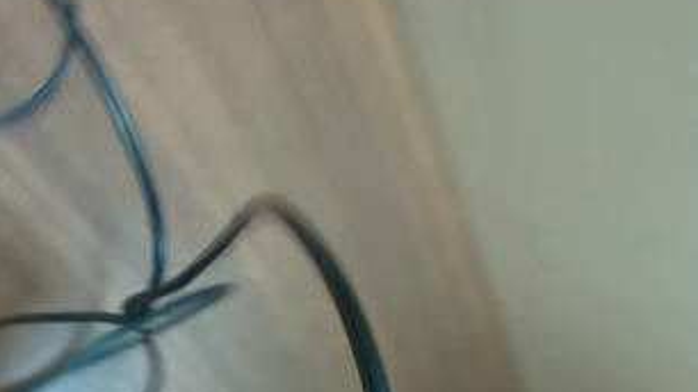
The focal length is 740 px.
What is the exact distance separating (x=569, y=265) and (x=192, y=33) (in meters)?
0.328

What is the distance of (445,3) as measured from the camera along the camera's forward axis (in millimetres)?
454

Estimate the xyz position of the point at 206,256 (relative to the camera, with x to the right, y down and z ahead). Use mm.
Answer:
(-76, 33, 405)

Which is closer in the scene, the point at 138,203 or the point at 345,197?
the point at 138,203

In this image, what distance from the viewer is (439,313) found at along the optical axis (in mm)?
588

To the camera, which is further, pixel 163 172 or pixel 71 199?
pixel 163 172

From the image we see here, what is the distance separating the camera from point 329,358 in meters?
0.498

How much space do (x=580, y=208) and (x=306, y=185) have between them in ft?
0.628

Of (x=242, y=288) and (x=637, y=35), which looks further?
(x=242, y=288)

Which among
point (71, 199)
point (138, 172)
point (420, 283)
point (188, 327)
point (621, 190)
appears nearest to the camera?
point (71, 199)

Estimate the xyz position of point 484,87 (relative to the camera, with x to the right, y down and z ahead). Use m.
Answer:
(0.088, -0.069, 0.481)

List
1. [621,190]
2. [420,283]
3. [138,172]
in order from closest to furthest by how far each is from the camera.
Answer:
1. [138,172]
2. [621,190]
3. [420,283]

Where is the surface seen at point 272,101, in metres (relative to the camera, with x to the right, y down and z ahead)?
(-0.041, -0.051, 0.416)

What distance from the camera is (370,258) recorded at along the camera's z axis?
50.9 cm

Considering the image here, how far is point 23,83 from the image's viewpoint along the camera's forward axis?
0.318m

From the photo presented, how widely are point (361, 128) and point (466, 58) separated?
0.080 metres

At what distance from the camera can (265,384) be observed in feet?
1.505

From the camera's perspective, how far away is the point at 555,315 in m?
0.610

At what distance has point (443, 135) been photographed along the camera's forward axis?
537 mm

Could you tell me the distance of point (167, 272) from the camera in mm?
389

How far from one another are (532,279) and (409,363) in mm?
123

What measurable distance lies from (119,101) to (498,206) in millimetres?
304

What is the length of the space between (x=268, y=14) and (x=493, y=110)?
0.167 meters
